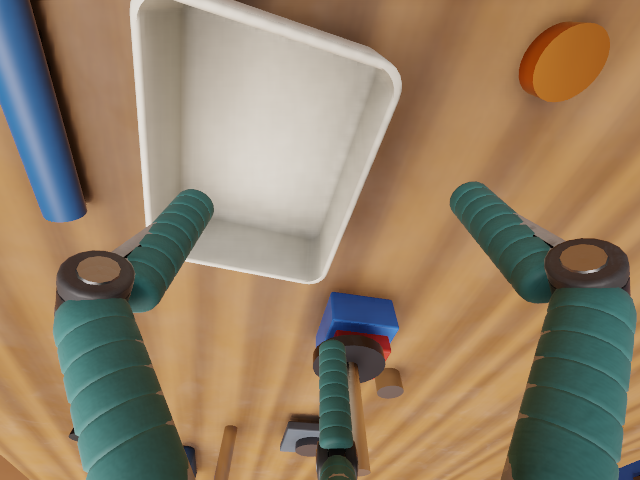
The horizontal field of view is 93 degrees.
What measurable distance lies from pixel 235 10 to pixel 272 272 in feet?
0.36

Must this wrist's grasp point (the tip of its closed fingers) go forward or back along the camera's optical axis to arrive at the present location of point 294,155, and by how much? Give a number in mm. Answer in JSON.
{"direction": "forward", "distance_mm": 34}

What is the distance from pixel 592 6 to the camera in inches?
5.08

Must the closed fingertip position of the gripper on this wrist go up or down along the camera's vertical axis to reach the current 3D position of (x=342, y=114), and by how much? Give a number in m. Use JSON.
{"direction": "up", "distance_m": 0.071}

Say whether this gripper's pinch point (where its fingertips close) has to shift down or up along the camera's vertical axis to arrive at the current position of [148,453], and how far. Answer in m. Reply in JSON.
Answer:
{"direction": "down", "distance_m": 0.025}

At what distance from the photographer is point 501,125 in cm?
15.9

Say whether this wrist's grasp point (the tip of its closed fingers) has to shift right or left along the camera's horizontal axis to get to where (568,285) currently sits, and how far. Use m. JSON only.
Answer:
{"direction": "right", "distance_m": 0.047}

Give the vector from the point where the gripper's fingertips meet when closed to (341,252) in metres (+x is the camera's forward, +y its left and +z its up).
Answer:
(0.081, -0.010, 0.000)

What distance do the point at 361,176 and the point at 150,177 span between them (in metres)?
0.09

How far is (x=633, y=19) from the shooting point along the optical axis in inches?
5.19

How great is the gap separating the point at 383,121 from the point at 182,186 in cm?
11.7

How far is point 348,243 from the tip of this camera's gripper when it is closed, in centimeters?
7.8

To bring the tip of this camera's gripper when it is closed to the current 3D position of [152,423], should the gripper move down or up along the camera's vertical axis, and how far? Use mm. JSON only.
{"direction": "down", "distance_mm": 23}

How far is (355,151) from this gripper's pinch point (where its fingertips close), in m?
0.05

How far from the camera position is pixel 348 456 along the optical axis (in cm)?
12.1

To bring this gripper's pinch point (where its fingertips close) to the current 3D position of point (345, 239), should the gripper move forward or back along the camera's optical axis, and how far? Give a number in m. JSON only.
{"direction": "forward", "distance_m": 0.074}

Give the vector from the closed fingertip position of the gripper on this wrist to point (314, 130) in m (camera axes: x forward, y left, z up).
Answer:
(0.026, 0.008, 0.065)

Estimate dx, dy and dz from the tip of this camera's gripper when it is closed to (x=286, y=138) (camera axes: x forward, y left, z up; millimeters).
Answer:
(29, 22, 62)

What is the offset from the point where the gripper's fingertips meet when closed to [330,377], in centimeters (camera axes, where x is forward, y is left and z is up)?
(1.1, 0.0, -5.5)

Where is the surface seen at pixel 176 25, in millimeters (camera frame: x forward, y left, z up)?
(120, 57, 85)
